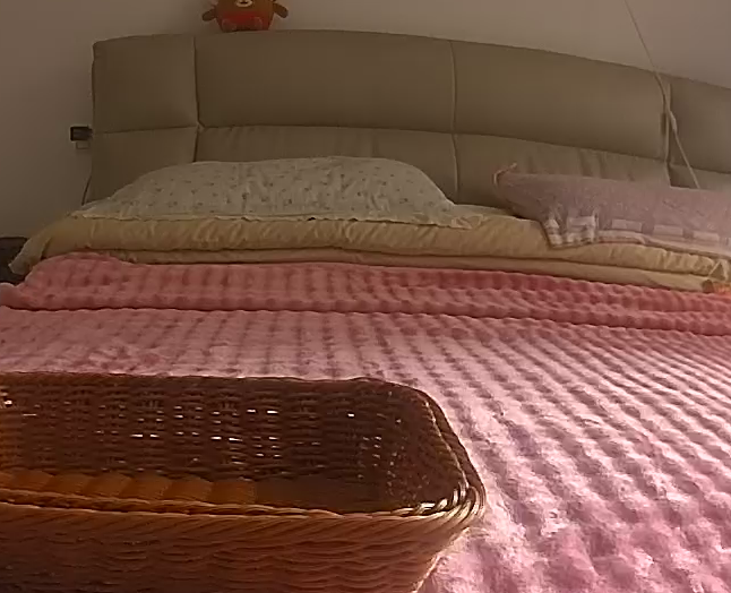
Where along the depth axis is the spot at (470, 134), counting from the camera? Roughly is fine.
approximately 1.8 m

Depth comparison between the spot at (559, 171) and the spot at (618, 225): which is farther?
the spot at (559, 171)

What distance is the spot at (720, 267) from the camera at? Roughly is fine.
approximately 1.3 m

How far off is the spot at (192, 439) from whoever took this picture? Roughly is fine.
approximately 0.4 m

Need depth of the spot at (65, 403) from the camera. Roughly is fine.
approximately 0.4 m

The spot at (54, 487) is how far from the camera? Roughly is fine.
approximately 0.4 m

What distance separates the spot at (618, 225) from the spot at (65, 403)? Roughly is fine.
approximately 1.2 m

